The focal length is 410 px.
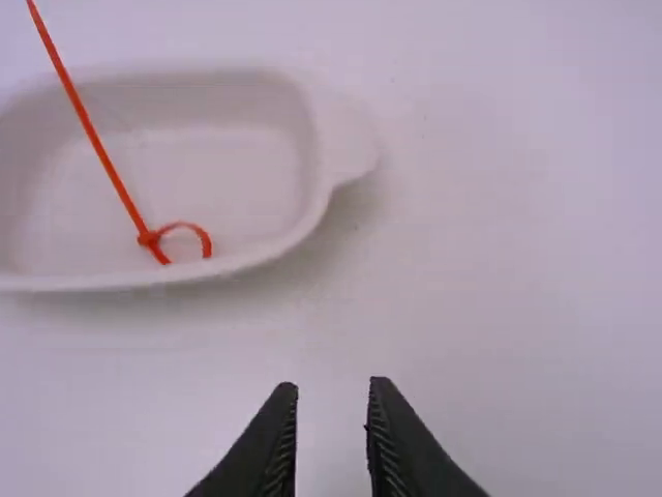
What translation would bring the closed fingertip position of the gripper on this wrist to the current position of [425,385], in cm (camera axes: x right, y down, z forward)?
(4.2, 2.6, 9.0)

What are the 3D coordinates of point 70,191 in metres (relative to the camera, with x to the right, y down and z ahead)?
(-0.158, -0.038, 0.243)

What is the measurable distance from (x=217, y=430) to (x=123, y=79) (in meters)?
0.206

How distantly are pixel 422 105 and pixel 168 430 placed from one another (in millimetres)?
243

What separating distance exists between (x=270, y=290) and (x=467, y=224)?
0.375 ft

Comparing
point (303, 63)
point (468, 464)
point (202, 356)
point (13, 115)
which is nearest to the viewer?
point (468, 464)

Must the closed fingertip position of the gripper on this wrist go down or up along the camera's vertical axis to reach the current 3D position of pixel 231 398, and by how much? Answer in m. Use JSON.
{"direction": "down", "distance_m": 0.031}

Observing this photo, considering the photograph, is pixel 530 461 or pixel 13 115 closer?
pixel 530 461

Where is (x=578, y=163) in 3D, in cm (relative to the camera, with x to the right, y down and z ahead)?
(15.2, -5.5, 24.7)

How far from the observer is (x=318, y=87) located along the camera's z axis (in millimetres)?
226

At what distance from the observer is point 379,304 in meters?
0.204

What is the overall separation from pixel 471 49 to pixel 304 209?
0.642 feet

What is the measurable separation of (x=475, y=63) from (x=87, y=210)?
28.0cm

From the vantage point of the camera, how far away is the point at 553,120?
0.265m

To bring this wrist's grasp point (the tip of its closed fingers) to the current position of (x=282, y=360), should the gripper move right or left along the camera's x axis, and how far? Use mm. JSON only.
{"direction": "left", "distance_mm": 24}

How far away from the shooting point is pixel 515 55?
0.982ft

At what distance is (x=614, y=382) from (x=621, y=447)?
1.09 inches

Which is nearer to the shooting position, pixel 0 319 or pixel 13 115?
pixel 0 319

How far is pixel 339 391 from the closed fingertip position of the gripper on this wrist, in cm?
9.4

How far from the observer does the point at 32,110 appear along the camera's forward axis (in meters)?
0.235

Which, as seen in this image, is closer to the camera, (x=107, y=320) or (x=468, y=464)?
(x=468, y=464)

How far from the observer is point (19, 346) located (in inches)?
7.81

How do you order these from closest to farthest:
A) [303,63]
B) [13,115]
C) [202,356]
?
[202,356] < [13,115] < [303,63]

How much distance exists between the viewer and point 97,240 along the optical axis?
0.740 feet

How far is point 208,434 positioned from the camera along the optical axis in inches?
6.97

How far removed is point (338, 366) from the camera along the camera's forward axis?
0.624 feet

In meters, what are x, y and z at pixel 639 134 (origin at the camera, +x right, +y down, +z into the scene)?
(0.198, -0.077, 0.258)
